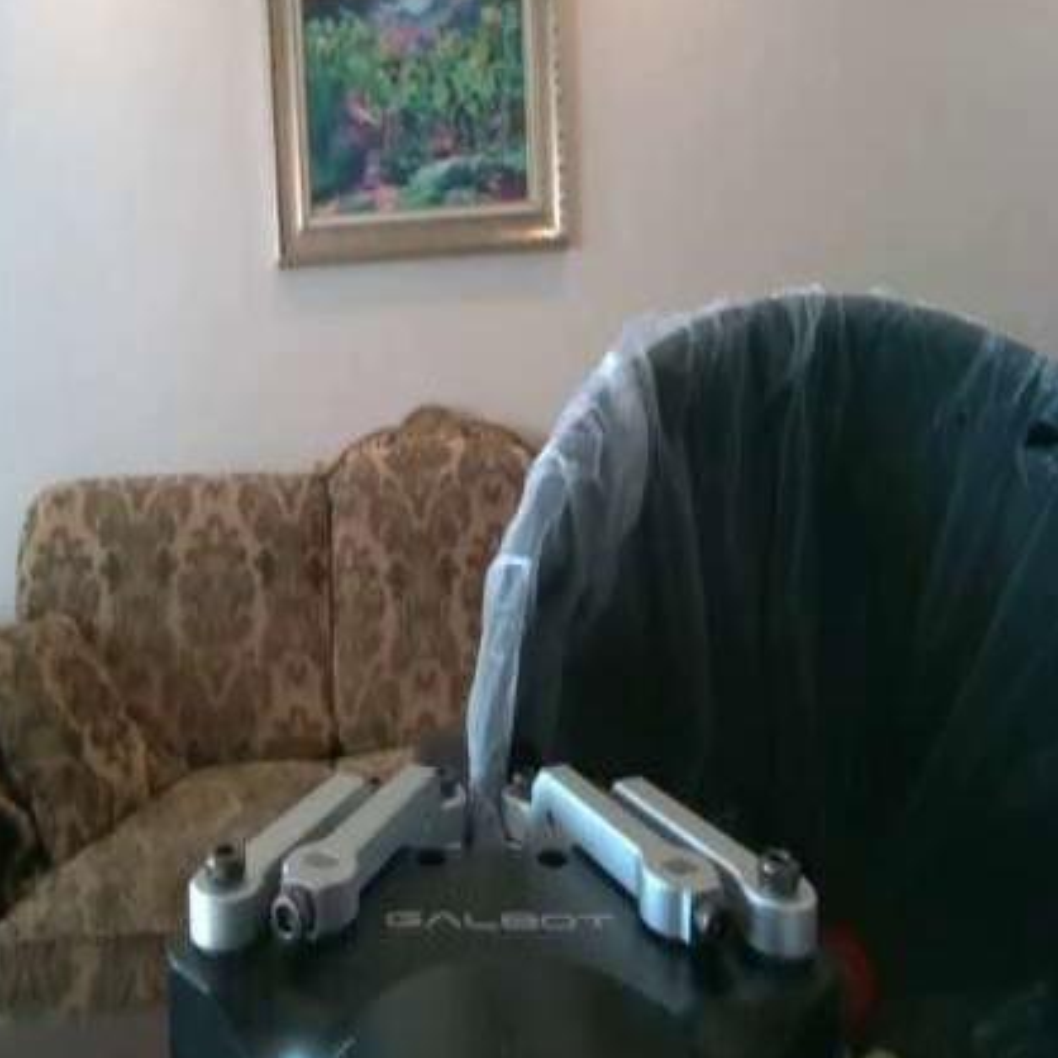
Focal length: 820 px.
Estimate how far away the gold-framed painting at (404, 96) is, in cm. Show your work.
Physical size ≈ 76.0 cm
Edges: (275, 102), (558, 89)
Size in the image = √((558 − 275)² + (102 − 89)²) = 283 px
Distance = focal length × physical size ÷ size in the image = 820 × 76.0 ÷ 283 = 220.2 cm
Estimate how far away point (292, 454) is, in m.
2.222
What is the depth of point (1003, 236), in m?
2.288
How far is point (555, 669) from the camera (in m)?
0.210
